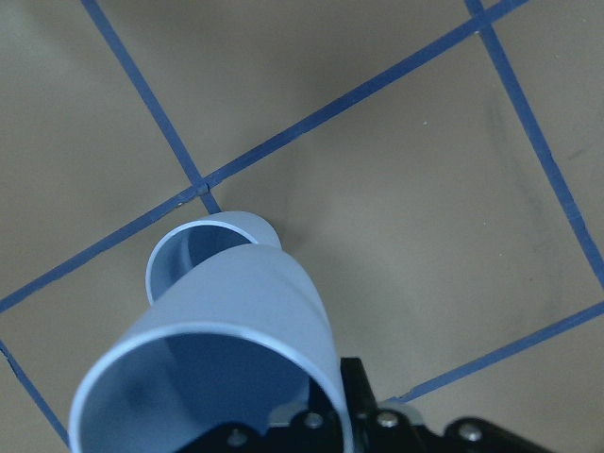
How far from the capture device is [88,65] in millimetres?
338

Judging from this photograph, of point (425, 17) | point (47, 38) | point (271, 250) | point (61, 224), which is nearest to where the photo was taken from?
point (271, 250)

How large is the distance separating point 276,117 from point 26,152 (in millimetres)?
208

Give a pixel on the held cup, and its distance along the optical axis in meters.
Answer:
(226, 378), 0.198 meters

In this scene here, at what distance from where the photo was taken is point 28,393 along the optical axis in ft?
1.326

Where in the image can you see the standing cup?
(199,254)

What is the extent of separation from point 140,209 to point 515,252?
300 mm

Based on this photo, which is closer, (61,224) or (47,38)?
(47,38)

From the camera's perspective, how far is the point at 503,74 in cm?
31.6

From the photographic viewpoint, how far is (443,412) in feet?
1.223

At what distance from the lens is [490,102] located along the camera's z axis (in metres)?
0.320

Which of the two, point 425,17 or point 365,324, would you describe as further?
point 365,324

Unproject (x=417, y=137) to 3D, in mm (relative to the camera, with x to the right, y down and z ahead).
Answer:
(85, -67, 329)

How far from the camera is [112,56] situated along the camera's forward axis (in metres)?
0.335

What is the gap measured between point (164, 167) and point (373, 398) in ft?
0.904

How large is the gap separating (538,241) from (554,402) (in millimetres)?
140

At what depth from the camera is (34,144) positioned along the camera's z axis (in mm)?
355

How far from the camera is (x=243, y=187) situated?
34.8 cm

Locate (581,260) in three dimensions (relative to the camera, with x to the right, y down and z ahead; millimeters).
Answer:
(214, 26, 337)
